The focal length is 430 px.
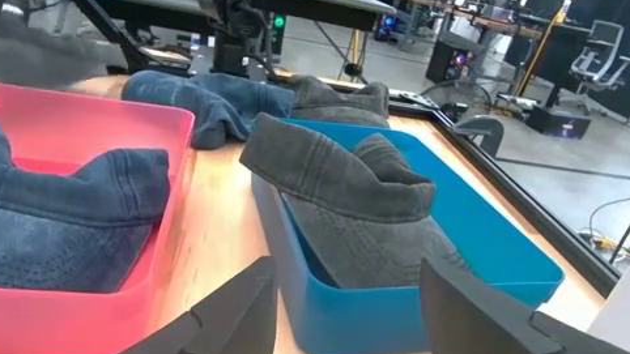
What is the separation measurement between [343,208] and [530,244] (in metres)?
0.147

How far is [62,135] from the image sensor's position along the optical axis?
399 mm

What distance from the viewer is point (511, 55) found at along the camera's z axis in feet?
14.096

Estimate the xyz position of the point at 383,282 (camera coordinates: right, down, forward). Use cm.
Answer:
(4.5, 6.9, 27.3)

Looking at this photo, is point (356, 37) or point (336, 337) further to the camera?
point (356, 37)

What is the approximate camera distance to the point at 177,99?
0.524 m

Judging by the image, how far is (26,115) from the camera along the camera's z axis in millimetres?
385

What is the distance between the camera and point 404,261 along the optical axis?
0.284 m

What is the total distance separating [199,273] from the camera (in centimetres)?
31.3

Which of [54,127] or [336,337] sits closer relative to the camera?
[336,337]

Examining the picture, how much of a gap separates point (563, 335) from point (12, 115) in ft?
1.488

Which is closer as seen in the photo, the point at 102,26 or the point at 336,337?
the point at 336,337

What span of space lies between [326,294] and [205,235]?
15.9 centimetres

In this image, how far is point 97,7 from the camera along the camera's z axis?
64.5cm

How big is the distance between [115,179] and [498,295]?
0.283 m

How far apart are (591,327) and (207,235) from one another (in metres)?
0.285

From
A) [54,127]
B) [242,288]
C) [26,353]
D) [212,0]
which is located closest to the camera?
[242,288]

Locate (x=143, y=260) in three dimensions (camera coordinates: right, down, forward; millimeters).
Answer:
(-125, 61, 304)

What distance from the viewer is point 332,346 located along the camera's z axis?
0.254 m

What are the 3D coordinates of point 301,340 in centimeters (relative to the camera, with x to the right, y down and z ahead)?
(-0.9, 10.3, 26.1)

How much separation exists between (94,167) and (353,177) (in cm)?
18.0

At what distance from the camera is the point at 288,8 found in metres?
1.096

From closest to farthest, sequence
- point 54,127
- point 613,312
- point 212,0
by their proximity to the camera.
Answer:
point 613,312, point 54,127, point 212,0
